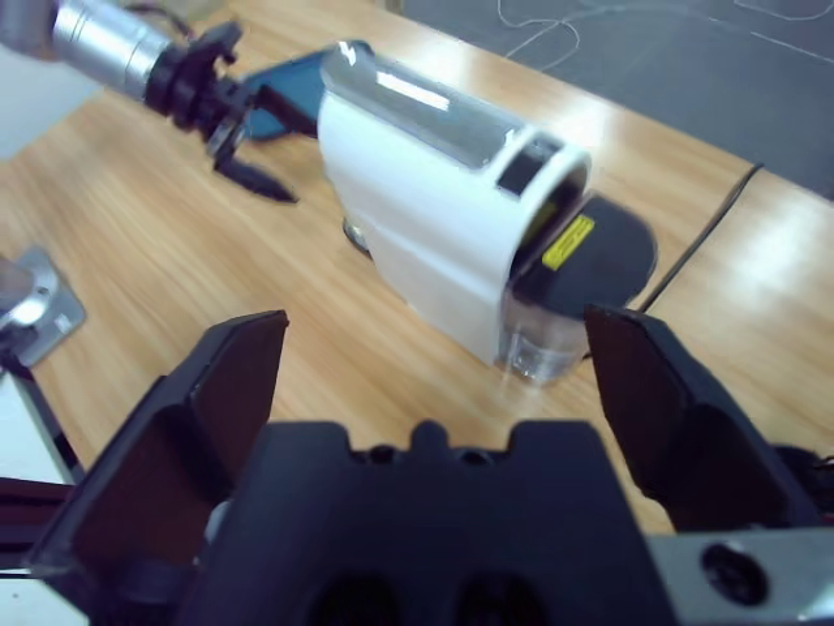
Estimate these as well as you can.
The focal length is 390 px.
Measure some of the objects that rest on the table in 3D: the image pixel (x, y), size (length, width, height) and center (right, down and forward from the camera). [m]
white coffee machine: [451, 194], [0.238, 0.102, 0.225], [0.007, -0.081, 0.366] m

